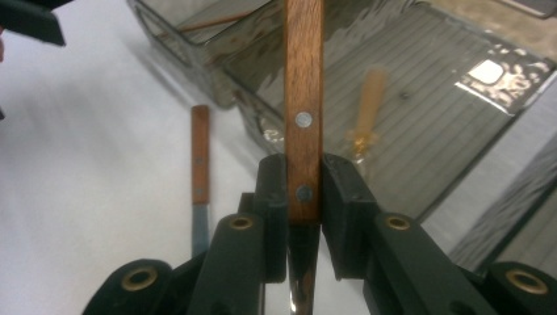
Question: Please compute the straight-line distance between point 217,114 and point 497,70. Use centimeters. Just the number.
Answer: 26.7

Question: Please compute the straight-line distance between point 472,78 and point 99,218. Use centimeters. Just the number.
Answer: 35.1

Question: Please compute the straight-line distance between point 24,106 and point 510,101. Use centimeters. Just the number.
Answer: 47.1

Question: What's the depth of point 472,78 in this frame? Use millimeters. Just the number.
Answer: 264

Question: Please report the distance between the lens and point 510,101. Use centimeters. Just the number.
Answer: 24.8

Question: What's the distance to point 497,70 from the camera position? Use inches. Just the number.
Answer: 10.5

